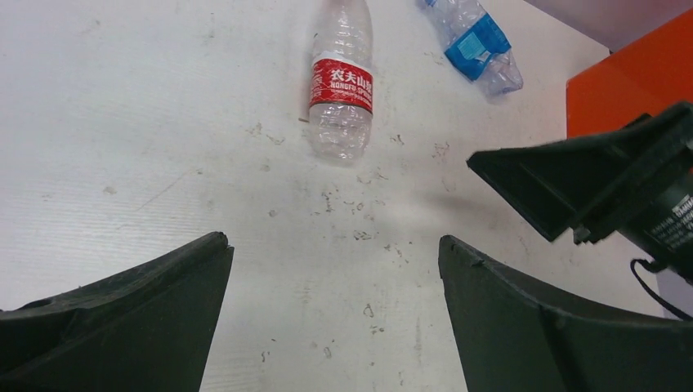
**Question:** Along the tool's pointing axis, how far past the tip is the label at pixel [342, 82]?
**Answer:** 24 centimetres

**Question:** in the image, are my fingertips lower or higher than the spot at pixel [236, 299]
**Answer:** higher

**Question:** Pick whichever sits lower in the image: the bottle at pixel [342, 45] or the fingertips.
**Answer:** the fingertips

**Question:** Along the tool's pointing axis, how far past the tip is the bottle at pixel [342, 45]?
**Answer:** 28 centimetres

